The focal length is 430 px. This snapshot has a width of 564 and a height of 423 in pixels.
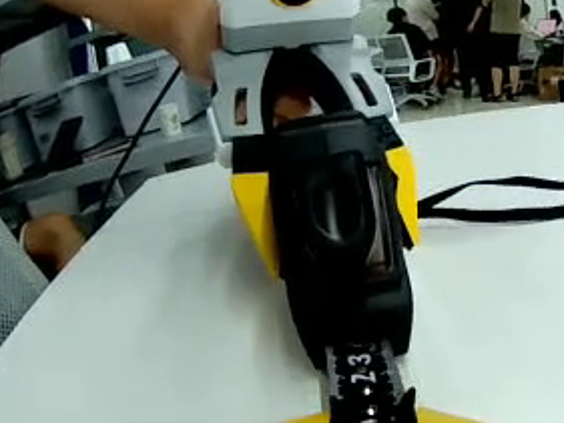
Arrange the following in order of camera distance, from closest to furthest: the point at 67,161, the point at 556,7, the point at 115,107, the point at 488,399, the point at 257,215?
the point at 488,399, the point at 257,215, the point at 67,161, the point at 115,107, the point at 556,7

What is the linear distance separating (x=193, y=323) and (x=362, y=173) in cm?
11.8

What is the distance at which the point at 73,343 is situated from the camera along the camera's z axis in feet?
0.685

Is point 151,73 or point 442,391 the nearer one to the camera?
point 442,391

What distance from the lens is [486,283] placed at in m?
0.175

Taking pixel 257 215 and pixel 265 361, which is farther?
pixel 257 215

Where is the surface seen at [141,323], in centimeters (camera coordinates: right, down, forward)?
(-7.7, 5.9, 21.4)

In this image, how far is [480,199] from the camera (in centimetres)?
26.3

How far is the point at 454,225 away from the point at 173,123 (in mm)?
995

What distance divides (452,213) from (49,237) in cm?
95.9

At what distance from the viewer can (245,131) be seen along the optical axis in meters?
0.206

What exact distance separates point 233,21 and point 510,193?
209mm

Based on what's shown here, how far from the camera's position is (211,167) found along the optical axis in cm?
51.5

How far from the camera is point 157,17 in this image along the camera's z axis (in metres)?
0.283

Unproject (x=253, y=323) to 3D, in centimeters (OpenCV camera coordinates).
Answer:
(-1.4, 5.2, 19.4)

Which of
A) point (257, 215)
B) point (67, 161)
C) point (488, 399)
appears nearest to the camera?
point (488, 399)

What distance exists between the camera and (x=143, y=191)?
0.484 meters

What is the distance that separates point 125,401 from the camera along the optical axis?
159mm

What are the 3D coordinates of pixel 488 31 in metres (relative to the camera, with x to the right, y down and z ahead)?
(1.969, -1.828, 3.566)

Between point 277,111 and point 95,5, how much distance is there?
0.185m

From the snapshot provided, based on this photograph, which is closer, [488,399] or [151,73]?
[488,399]

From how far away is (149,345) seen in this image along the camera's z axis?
0.195 meters

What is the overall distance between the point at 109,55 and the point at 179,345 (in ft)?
9.953
